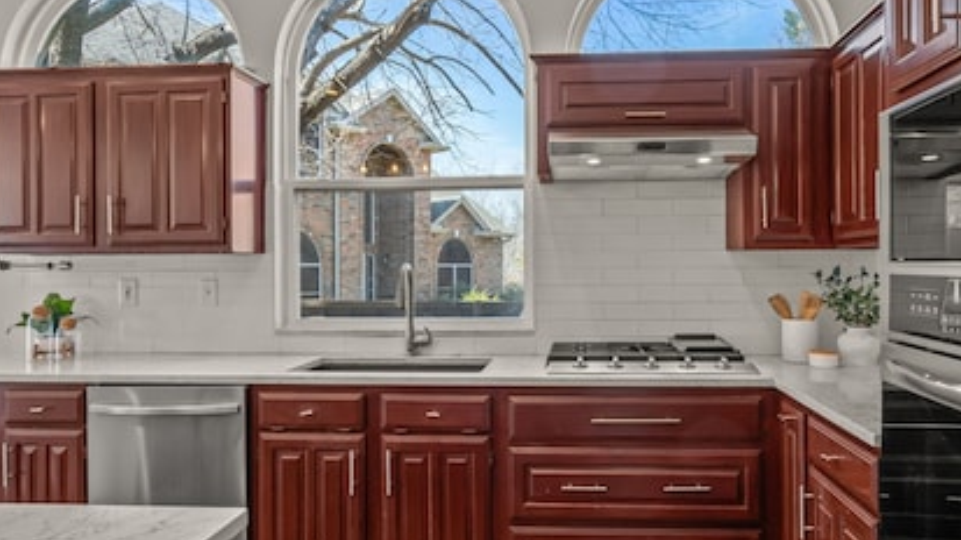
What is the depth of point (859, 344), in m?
3.215
